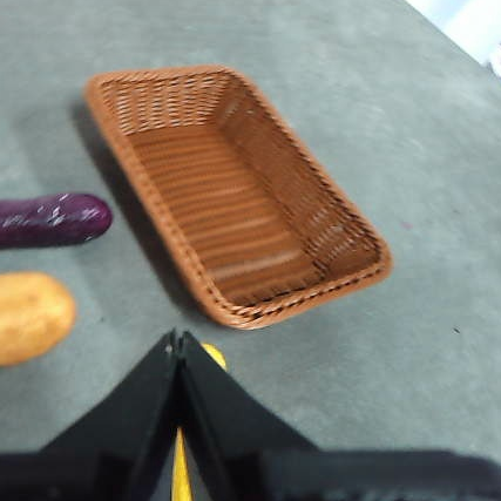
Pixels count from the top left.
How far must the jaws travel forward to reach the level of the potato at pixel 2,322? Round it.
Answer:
approximately 7 in
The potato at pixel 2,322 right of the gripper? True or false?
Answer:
false
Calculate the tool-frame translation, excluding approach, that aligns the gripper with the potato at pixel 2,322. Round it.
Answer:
left 4 in, down 4 in
